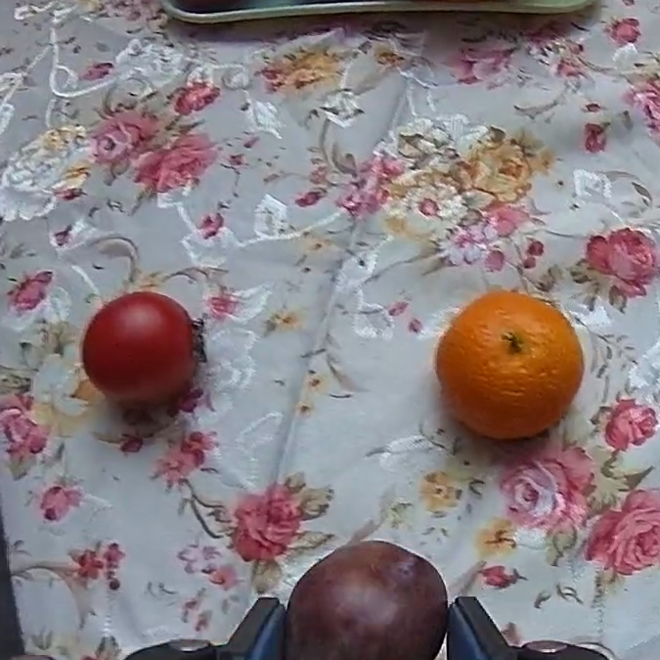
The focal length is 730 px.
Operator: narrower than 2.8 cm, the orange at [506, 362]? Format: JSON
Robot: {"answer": false}
